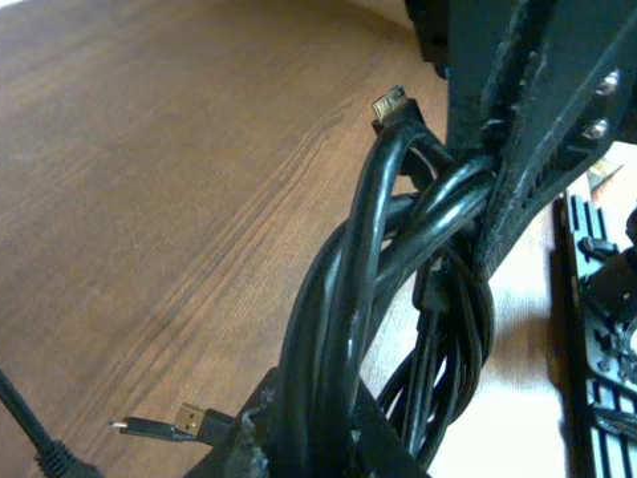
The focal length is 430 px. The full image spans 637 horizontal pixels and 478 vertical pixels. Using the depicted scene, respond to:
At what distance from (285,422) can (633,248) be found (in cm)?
45.4

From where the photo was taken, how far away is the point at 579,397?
38.7cm

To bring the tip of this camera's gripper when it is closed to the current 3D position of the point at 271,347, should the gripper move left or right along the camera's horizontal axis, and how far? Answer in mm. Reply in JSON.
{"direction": "left", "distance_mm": 37}

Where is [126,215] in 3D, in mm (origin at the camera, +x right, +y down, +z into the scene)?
(-169, -21, 379)

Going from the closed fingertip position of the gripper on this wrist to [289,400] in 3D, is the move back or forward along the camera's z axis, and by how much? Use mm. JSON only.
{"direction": "back", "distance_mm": 24}

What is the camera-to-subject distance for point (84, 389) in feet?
0.925

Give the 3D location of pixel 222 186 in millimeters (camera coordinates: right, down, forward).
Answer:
(-97, -53, 434)

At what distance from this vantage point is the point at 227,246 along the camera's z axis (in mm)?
389

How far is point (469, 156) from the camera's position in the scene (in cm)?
11.1

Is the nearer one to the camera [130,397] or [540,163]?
[540,163]

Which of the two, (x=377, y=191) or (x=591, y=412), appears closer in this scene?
(x=377, y=191)

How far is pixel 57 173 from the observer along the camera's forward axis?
0.386 meters

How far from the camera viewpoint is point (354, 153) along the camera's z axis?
537 mm

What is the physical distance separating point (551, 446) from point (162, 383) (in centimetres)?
31.8

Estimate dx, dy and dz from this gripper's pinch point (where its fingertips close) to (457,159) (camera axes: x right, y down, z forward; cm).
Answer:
(3.6, -5.4, 1.5)

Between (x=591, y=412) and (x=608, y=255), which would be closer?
(x=591, y=412)

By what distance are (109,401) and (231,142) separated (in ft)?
0.969

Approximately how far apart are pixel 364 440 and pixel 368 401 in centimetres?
1.2

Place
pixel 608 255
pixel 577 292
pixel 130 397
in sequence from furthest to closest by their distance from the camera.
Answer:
pixel 608 255 → pixel 577 292 → pixel 130 397

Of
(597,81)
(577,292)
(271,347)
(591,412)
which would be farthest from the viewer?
(577,292)

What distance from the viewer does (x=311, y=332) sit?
0.076 meters

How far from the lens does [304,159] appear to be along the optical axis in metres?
0.498

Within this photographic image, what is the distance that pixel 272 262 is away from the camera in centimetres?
39.3

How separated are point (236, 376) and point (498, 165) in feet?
0.857

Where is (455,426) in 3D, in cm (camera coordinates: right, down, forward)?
(11.0, 15.0, 34.3)

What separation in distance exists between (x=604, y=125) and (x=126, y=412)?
300 mm

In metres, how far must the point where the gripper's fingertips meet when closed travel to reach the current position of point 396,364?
0.284
